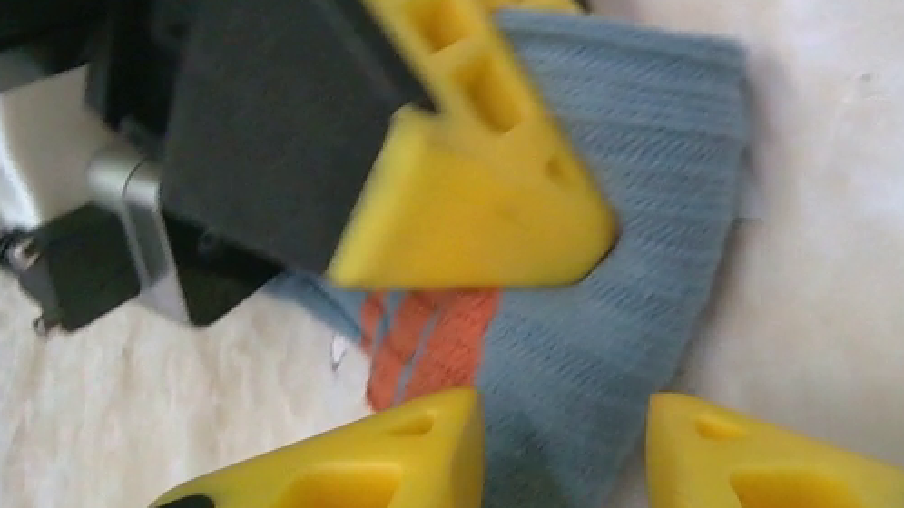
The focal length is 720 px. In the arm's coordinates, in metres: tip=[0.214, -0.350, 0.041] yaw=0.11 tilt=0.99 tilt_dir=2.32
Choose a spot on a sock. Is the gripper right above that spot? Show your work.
Sock: pixel (565, 361)
Spot straight below the gripper: (611, 424)
Offset right in the picture ≈ -0.005 m
Offset up in the picture ≈ 0.009 m
Picture right, in the arm's axes = (cos(yaw), sin(yaw)) = (cos(0.11), sin(0.11)) = (0.994, 0.110)
Picture up, in the arm's axes = (-sin(yaw), cos(yaw)) = (-0.110, 0.994)
Move = offset right * picture right + offset up * picture up = -0.005 * (0.994, 0.110) + 0.009 * (-0.110, 0.994) = (-0.006, 0.008) m
Target = tip + move = (0.214, -0.350) + (-0.006, 0.008) = (0.208, -0.342) m
Length of the move = sqrt((-0.006)^2 + 0.008^2) = 0.010 m
Lined up (within 0.02 m)? 0.010 < 0.02, so yes
